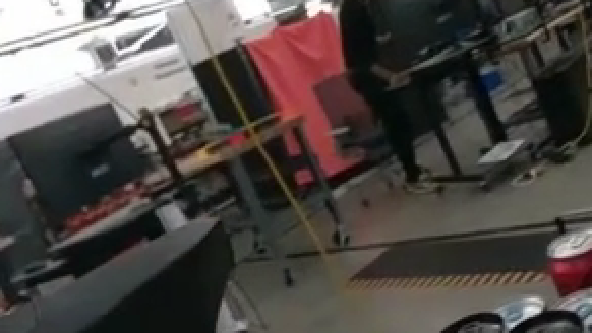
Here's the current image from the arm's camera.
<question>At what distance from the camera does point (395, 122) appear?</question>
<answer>4776 millimeters</answer>
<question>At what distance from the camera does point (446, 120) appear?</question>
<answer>4921 millimeters</answer>
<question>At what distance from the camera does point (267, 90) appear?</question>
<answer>5185 millimeters</answer>
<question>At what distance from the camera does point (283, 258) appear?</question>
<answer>4936 millimeters</answer>
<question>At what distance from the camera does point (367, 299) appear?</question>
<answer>3537 millimeters</answer>
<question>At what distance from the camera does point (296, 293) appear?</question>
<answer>4168 millimeters</answer>
